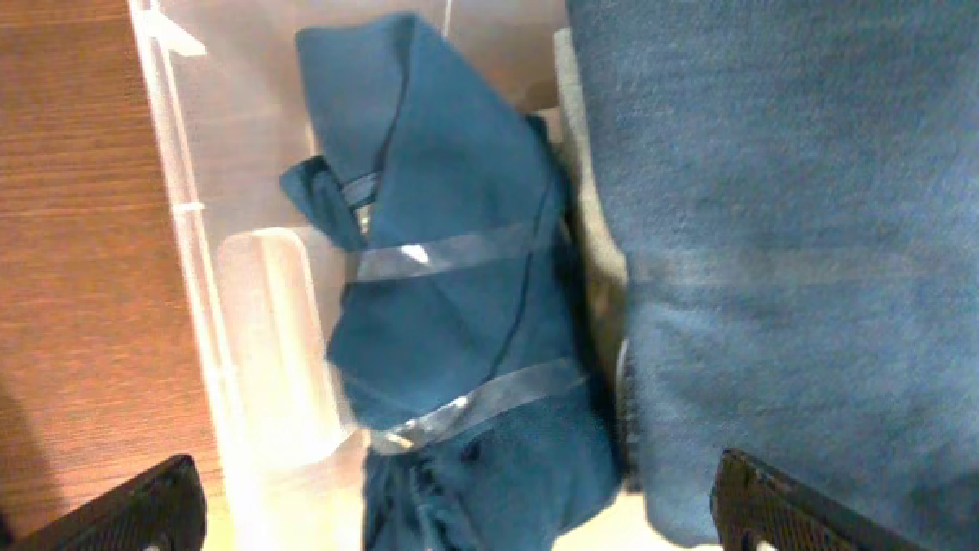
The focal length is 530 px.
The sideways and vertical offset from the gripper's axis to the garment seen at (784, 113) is 4.7 inches to the right and 1.9 inches up.
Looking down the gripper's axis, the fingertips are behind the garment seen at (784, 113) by 5.2 inches.
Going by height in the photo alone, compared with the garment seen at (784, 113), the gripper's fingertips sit lower.
